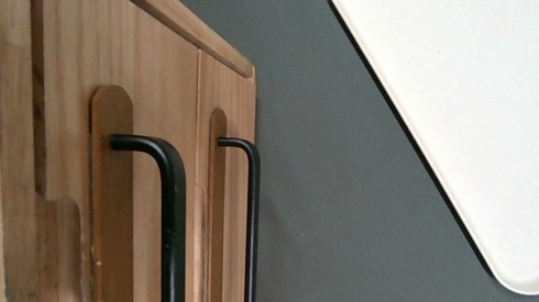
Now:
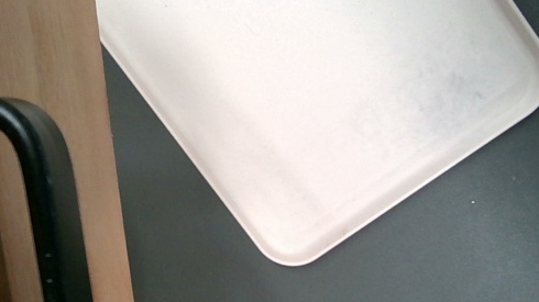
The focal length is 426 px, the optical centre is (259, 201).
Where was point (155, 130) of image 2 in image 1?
[408, 157]
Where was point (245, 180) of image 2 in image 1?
[487, 212]
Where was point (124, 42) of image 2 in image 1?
[395, 79]
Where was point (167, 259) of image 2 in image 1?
[396, 273]
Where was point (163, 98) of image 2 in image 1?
[422, 130]
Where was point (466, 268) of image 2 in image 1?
out of view
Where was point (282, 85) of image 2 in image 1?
[538, 131]
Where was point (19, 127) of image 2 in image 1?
moved
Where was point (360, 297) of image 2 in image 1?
out of view
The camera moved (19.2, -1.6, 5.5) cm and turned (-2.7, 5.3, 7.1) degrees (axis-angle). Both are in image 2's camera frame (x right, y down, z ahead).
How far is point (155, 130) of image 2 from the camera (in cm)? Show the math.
Same point in image 1: (408, 157)
Lens distortion: small
Without the rotation = (408, 157) rotated by (2.7, -5.3, -7.1) degrees = (358, 123)
Disparity in x = 358 - 155 = 203 px
Pixels from centre = 358 - 259 = 99 px
Depth = (focal length · move right - pixels from centre · move ahead) / disparity = (426 · 19.2 - 99 · 5.5) / 203 = (8179.2 - 544.5) / 203 = 7634.7 / 203 = 37.6 cm
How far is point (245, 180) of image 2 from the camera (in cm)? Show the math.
Same point in image 1: (487, 212)
Lens distortion: small
Without the rotation = (487, 212) rotated by (2.7, -5.3, -7.1) degrees = (437, 167)
Disparity in x = 437 - 245 = 192 px
Pixels from centre = 437 - 259 = 178 px
Depth = (focal length · move right - pixels from centre · move ahead) / disparity = (426 · 19.2 - 178 · 5.5) / 192 = (8179.2 - 979) / 192 = 7200.2 / 192 = 37.5 cm
